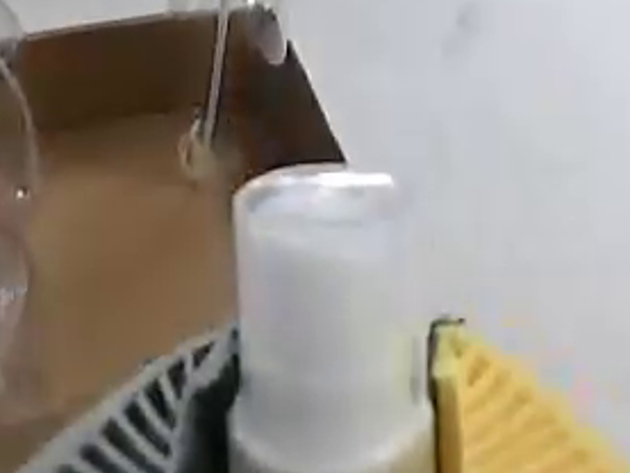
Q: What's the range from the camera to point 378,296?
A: It's about 4.2 in away.
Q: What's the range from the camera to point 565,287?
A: It's about 15.4 in away.
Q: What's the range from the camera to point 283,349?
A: It's about 4.3 in away.
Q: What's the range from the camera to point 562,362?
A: It's about 14.7 in away.
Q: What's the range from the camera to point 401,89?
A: It's about 17.3 in away.
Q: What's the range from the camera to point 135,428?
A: It's about 4.3 in away.
